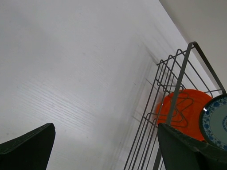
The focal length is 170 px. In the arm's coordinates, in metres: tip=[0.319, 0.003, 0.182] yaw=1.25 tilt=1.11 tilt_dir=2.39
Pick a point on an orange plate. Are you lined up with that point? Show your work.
Orange plate: at (181, 110)
Spot straight below the gripper: (40, 122)
Gap right in the picture ~ 0.330 m
Gap up in the picture ~ 0.023 m
Picture right, in the arm's axes = (cos(yaw), sin(yaw)) = (cos(1.25), sin(1.25)) = (0.315, 0.949)
Picture up, in the arm's axes = (-sin(yaw), cos(yaw)) = (-0.949, 0.315)
Move = gap right * picture right + gap up * picture up = 0.330 * (0.315, 0.949) + 0.023 * (-0.949, 0.315) = (0.082, 0.320) m
Target = tip + move = (0.319, 0.003) + (0.082, 0.320) = (0.401, 0.323) m
Distance to move = sqrt(0.082**2 + 0.320**2) = 0.330 m
Lined up (within 0.02 m)? 0.330 >= 0.02, so no
